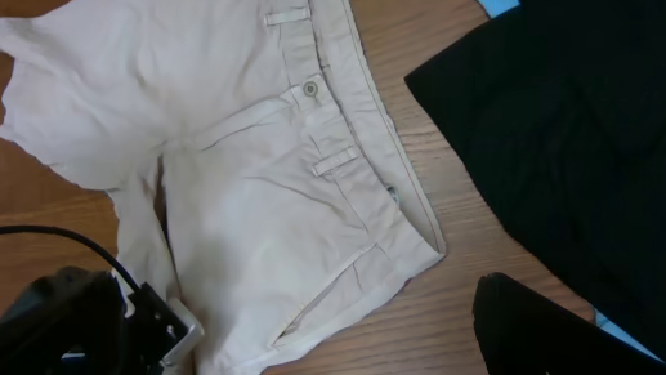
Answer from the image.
**Exercise: find the lateral displacement from the fingertips to the black garment at (564, 98).
A: right by 24.1 centimetres
B: left by 24.1 centimetres**
A

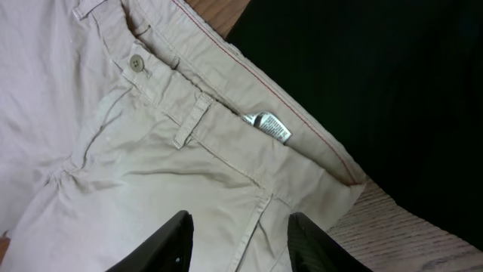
**Exercise: find the lateral displacement from the fingertips to the black garment at (374, 60).
A: right by 8.7 centimetres
B: left by 8.7 centimetres**
A

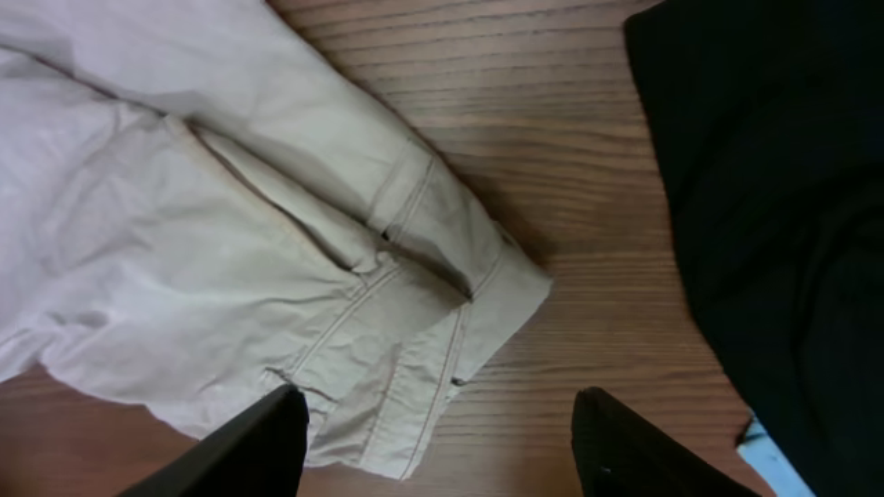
**Exercise: find the lateral displacement from the fingertips to the black garment at (760, 69).
A: left by 16.3 centimetres
B: right by 16.3 centimetres**
B

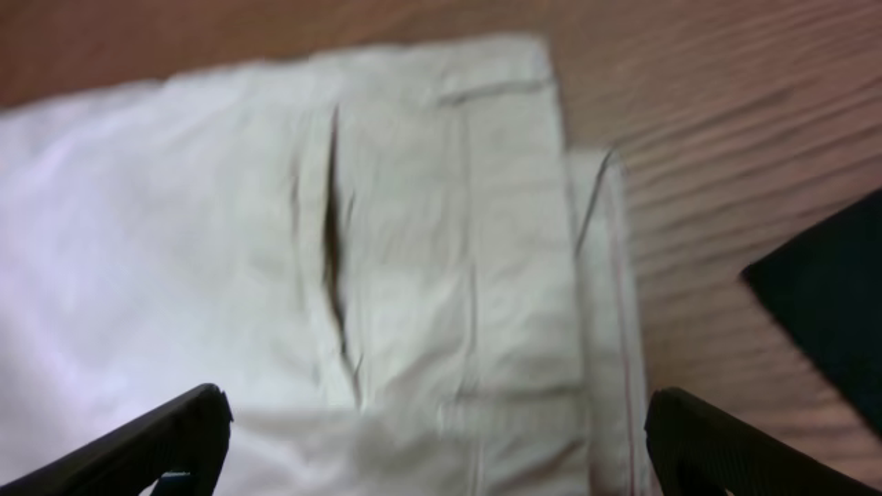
**Exercise: find the lateral displacement from the fingertips to the black garment at (816, 281).
A: left by 14.1 centimetres
B: right by 14.1 centimetres**
B

